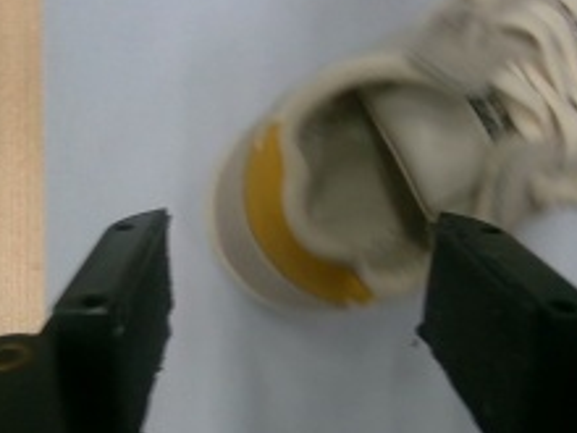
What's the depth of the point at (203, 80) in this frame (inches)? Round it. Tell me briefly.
The point at (203, 80) sits about 7 inches away.
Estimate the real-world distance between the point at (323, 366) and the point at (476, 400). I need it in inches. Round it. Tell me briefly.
About 4 inches.
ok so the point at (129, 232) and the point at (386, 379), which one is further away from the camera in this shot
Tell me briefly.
The point at (386, 379) is further away.
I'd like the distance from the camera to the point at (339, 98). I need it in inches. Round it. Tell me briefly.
Somewhere near 6 inches.
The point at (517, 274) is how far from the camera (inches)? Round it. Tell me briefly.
Maybe 3 inches.
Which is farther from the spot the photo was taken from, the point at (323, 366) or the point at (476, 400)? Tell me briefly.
The more distant is the point at (323, 366).
